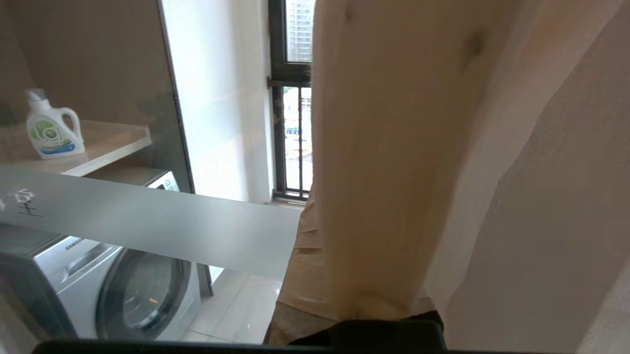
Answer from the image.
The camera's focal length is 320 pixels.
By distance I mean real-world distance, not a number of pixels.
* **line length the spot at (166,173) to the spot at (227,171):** 1.6 feet.
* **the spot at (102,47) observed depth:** 4.1 feet.
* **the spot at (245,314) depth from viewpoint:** 5.5 feet.
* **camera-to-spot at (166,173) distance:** 4.4 feet.
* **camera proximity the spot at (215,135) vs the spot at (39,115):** The spot at (39,115).
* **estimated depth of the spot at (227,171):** 5.9 feet.
